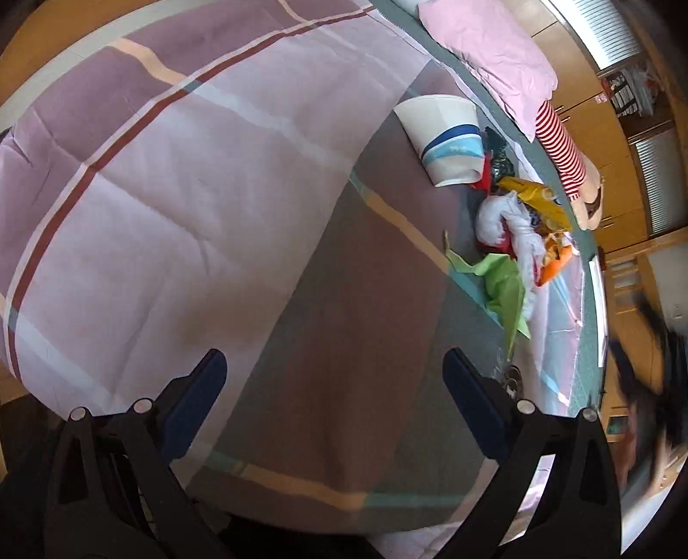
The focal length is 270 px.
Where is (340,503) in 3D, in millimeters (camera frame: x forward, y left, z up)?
(136, 0, -156)

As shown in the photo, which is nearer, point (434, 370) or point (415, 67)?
point (434, 370)

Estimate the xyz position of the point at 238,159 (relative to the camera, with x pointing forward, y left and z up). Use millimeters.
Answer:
(147, 66, 76)

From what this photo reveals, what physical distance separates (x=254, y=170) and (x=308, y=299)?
8.8cm

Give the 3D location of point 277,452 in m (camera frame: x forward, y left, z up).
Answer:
(0.126, 0.037, -0.100)

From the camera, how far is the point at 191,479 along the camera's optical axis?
98mm

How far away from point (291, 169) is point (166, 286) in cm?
10.7

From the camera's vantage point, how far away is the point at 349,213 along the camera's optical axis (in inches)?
7.10

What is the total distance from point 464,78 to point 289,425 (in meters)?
0.668

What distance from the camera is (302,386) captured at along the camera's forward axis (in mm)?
143

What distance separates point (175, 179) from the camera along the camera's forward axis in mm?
125

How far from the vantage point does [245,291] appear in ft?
0.449

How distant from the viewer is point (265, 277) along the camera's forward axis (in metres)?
0.144

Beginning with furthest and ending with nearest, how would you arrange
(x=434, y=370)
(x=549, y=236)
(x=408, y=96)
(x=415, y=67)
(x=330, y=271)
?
(x=415, y=67) > (x=408, y=96) > (x=549, y=236) > (x=434, y=370) > (x=330, y=271)

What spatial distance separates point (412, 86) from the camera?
0.276 meters

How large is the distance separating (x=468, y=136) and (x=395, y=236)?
12.8 centimetres

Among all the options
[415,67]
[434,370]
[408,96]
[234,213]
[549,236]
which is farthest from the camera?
[415,67]

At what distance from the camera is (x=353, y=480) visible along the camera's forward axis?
144mm

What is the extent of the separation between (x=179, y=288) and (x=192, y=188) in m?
0.059

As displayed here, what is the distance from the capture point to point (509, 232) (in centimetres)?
23.7

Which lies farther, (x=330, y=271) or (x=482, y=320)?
(x=482, y=320)

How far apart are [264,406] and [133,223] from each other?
12.5cm

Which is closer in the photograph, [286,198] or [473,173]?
[286,198]
